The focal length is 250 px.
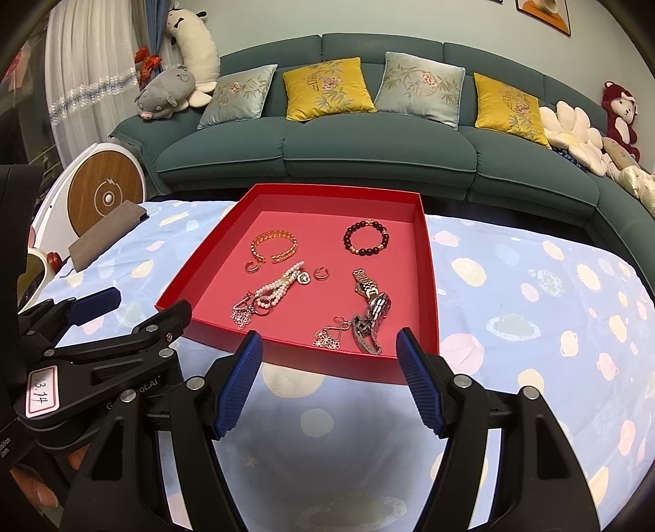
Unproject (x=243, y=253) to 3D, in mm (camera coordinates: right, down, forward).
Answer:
(-110, -15, 316)

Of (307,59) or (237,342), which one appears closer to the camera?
(237,342)

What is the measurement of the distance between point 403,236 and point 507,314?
0.168 metres

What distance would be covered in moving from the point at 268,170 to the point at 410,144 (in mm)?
535

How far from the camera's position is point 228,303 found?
25.6cm

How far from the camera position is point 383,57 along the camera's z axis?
3.331ft

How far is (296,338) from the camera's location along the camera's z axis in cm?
22.5

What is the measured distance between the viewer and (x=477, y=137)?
79.0cm

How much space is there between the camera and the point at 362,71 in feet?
3.436

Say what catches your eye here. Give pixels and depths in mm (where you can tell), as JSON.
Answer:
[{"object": "red tray", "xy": [196, 278], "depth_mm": 252}, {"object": "brown notebook", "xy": [107, 233]}, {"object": "dark bead bracelet", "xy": [366, 237]}, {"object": "pearl bracelet", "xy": [278, 288]}, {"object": "gold cuff bracelet", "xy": [273, 245]}]

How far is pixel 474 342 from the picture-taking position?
20.4 cm

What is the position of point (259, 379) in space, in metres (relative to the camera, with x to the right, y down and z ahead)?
(-0.058, 0.097, 0.194)

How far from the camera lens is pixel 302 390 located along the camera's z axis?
18.7 centimetres

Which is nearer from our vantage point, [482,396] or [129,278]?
[482,396]

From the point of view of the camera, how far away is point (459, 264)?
282 millimetres

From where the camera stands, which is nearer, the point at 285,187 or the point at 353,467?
the point at 353,467

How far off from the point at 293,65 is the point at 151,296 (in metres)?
1.500

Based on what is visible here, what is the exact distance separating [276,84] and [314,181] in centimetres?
75.4
